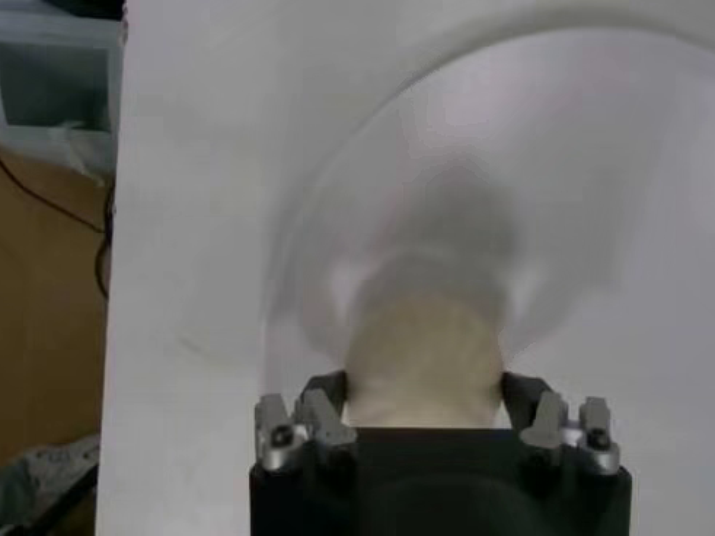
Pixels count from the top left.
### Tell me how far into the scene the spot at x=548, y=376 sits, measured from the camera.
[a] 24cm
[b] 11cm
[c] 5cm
[a]

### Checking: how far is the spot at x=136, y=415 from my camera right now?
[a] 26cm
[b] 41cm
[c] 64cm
[a]

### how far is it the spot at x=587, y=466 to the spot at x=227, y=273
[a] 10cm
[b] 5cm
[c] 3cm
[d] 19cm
[d]

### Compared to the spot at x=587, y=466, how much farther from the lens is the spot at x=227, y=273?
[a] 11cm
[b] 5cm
[a]

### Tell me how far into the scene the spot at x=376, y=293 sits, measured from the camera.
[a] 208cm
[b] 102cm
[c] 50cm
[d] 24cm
[d]

